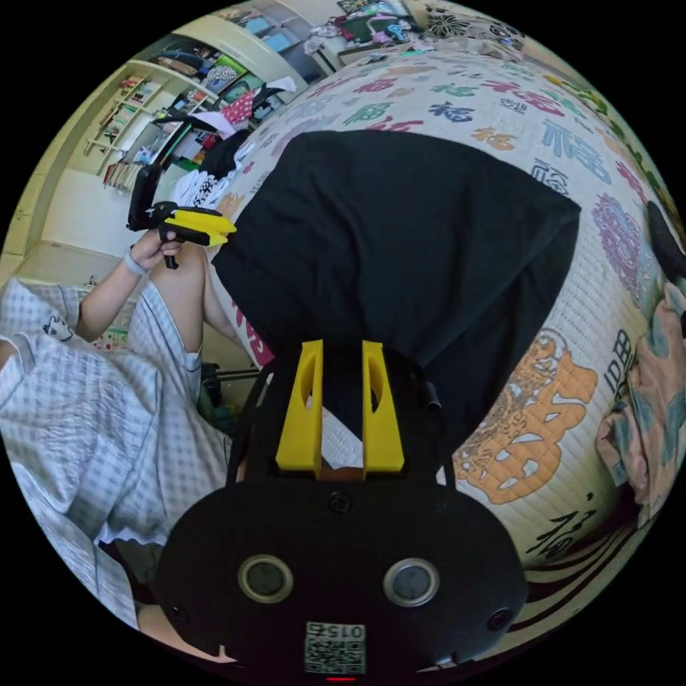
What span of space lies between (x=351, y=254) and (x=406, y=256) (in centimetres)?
6.3

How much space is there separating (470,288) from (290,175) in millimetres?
362

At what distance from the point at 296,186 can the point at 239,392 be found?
106.7 cm

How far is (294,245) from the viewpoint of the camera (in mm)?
257

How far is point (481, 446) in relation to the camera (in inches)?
5.66

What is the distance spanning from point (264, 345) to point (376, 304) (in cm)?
17.5

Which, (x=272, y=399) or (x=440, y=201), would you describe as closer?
(x=272, y=399)

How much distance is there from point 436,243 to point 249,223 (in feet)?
1.118

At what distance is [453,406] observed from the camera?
0.160 m

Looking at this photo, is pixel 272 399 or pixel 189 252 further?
pixel 189 252

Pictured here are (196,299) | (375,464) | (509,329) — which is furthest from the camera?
(196,299)

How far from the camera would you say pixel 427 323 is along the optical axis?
176mm

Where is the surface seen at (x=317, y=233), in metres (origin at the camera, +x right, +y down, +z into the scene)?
(-0.034, -0.153, 0.240)

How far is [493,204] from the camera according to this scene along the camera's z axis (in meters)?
0.143

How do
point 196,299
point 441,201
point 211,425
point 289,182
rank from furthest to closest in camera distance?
point 196,299, point 211,425, point 289,182, point 441,201

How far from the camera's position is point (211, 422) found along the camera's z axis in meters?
0.353

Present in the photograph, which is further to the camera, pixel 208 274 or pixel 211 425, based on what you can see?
pixel 208 274

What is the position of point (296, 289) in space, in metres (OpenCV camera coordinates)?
(-0.061, -0.077, 0.249)

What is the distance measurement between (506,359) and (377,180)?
0.254m

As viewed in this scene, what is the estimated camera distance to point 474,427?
149mm

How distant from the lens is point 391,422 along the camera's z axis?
71mm

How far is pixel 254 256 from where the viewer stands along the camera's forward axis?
0.298m

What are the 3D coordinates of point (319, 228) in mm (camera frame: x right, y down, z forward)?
(-33, -161, 240)
